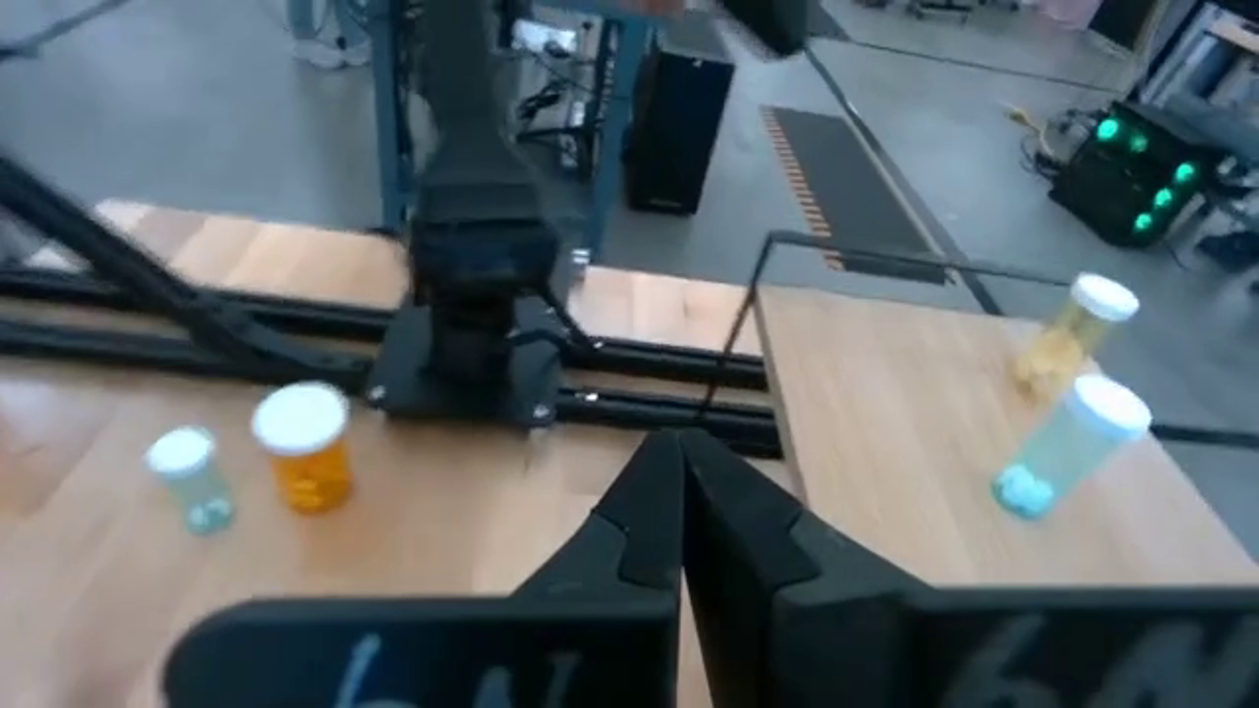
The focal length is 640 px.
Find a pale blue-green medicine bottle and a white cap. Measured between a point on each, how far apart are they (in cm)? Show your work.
Pale blue-green medicine bottle: at (181, 463), depth ~ 31.4 cm
White cap: at (303, 412), depth ~ 34.2 cm
Offset across the image ~ 5.3 cm
Depth offset = 34.2 - 31.4 = 2.8 cm
Straight-line distance = sqrt(offset across the image**2 + depth offset**2) = sqrt(5.3**2 + 2.8**2) = 6.0 cm
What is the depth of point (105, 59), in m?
2.484
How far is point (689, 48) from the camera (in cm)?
203.4
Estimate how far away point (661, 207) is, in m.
2.317
